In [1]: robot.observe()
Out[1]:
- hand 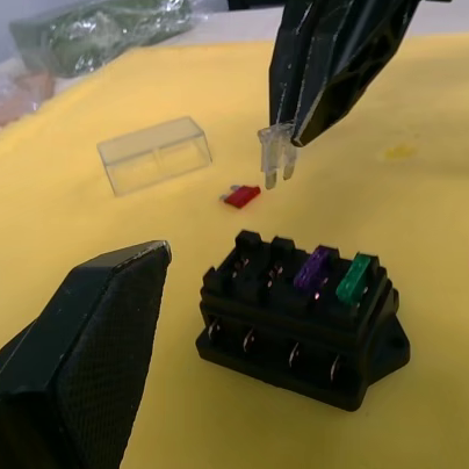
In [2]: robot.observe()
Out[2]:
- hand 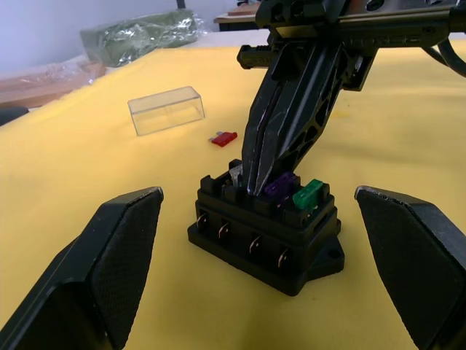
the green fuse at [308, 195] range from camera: 4.8 in
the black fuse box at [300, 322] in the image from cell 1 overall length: 3.0 in
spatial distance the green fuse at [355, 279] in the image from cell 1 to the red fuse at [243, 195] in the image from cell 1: 5.0 in
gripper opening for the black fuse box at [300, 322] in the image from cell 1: 2.0 in
